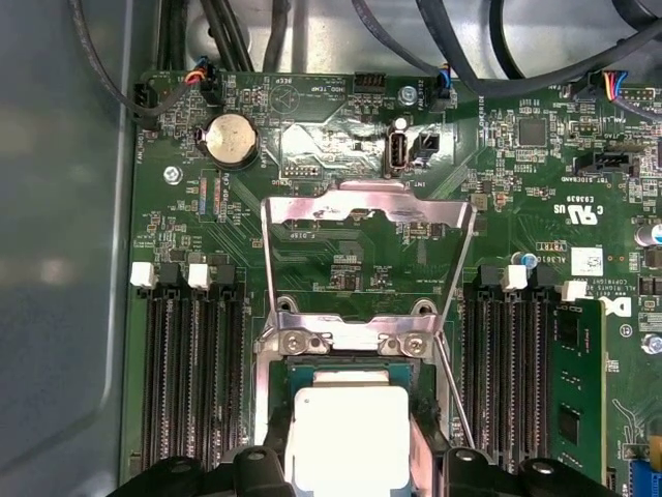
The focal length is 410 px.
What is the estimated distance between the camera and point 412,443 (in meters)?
0.141

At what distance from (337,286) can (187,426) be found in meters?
0.080

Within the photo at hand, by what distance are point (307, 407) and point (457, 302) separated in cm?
7.1

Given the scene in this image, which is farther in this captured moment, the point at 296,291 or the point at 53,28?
the point at 296,291

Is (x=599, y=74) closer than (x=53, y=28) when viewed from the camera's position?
No

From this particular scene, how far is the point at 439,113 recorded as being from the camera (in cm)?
16.8

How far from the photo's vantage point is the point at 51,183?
11.9cm

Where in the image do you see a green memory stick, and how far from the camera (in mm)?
[574,382], 143 mm

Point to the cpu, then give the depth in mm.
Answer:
(345, 431), 143 mm

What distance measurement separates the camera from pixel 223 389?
159mm

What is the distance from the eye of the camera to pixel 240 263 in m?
0.164

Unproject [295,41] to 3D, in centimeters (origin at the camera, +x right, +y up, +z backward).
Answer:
(-1.6, 9.6, -18.4)

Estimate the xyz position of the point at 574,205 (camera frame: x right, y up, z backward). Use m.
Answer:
(0.100, 0.020, -0.166)

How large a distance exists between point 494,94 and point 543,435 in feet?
0.438

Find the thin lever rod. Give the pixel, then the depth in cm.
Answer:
(456, 395), 14.5 cm

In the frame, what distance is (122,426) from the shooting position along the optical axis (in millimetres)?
158

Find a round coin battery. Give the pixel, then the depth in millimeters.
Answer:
[231, 140], 161 millimeters

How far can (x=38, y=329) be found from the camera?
0.116 m

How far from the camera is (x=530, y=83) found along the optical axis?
16.0 centimetres

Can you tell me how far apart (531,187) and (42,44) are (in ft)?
0.572

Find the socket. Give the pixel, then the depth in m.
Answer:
(345, 340), 0.157 m

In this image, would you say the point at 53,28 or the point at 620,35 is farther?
the point at 620,35
